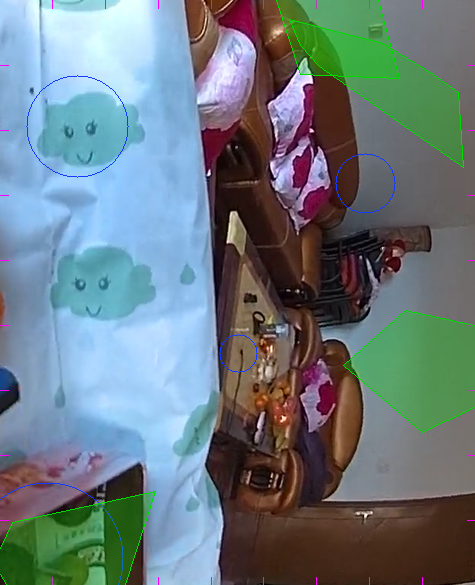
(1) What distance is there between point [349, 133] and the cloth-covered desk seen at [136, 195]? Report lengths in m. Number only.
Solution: 3.07
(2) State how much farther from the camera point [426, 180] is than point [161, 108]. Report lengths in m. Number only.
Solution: 3.55
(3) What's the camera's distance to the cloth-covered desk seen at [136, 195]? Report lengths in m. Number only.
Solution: 0.27
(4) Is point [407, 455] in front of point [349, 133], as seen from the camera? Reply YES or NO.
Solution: NO.
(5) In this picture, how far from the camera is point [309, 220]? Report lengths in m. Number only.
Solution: 3.34
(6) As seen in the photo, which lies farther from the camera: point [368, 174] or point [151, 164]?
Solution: point [368, 174]
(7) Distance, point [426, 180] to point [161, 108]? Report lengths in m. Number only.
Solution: 4.01
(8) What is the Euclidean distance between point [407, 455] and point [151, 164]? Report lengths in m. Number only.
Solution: 4.39
